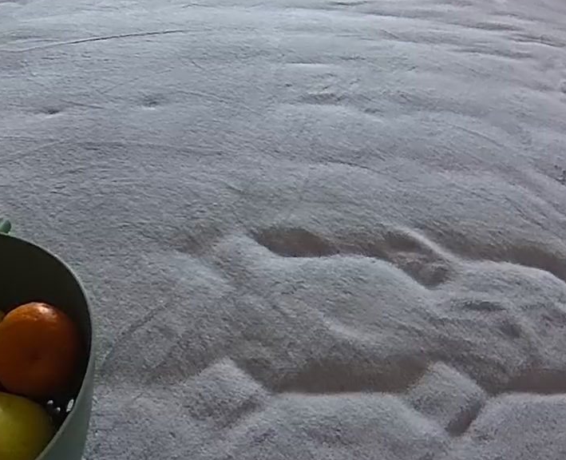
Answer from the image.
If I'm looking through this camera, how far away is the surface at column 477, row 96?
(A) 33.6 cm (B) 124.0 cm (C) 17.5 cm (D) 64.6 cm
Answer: D
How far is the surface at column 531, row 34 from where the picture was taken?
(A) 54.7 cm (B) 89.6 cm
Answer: B
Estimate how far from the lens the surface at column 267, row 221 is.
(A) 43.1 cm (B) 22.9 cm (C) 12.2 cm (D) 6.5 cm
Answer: A
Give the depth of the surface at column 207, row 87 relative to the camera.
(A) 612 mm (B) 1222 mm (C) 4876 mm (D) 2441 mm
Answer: A
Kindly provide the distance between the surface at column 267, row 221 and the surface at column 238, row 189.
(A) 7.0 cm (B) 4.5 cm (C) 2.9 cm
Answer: B
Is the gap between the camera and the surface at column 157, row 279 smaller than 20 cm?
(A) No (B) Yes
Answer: A
